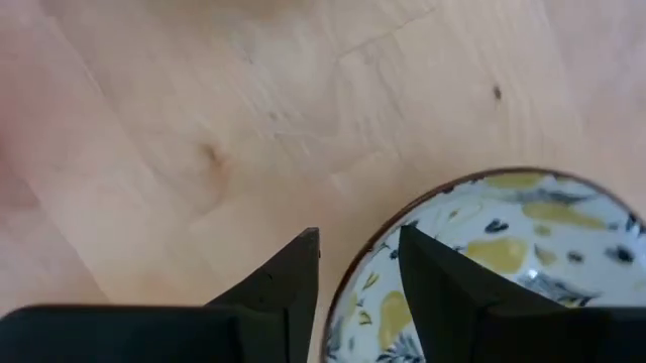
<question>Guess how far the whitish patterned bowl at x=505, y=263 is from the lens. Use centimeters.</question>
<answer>roughly 14.7 cm</answer>
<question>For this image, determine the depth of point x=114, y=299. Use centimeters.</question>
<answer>roughly 14.9 cm</answer>
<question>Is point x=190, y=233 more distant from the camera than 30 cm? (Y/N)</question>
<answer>N</answer>
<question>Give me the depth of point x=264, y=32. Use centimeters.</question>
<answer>roughly 13.9 cm</answer>
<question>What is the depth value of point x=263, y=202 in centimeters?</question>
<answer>roughly 15.0 cm</answer>
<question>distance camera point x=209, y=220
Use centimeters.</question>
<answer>roughly 14.9 cm</answer>
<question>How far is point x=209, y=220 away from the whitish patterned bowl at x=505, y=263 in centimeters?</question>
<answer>roughly 13.5 cm</answer>
